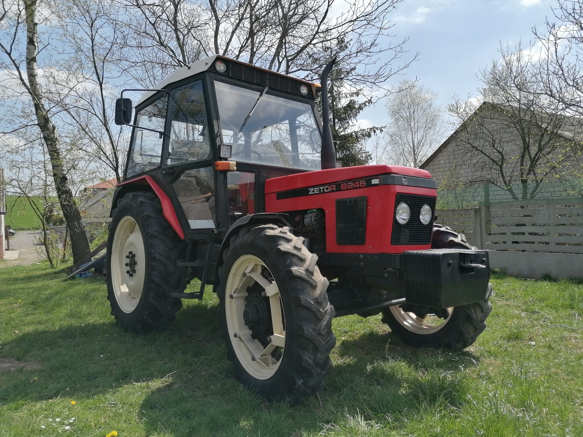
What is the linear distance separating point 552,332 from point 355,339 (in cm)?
198

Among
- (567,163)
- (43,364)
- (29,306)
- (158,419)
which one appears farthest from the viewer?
(567,163)

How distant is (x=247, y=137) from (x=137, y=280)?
6.56 ft

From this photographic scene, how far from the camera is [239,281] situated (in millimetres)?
3273

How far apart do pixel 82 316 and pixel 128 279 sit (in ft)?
4.08

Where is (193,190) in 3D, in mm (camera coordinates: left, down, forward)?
(942, -271, 4148)

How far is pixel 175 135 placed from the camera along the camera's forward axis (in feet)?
14.4

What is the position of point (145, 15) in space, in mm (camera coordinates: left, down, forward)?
(3404, -4721, 10031)

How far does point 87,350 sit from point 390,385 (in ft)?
9.07

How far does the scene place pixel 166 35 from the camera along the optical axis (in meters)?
10.5

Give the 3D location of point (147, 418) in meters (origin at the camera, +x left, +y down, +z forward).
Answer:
(0.89, 1.24, 2.67)

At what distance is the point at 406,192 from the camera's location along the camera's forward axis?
3045mm

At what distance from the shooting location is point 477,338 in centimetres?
404

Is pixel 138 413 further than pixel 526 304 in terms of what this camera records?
No

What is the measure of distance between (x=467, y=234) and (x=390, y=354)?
587cm

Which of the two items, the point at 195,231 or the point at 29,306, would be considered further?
the point at 29,306

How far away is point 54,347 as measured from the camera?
166 inches

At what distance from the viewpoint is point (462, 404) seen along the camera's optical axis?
262 cm

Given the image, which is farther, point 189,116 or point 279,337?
point 189,116

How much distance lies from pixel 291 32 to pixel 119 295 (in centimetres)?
727

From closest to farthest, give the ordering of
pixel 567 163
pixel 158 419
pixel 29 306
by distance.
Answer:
pixel 158 419 < pixel 29 306 < pixel 567 163

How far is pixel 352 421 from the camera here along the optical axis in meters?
2.44

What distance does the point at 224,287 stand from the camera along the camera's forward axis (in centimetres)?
328
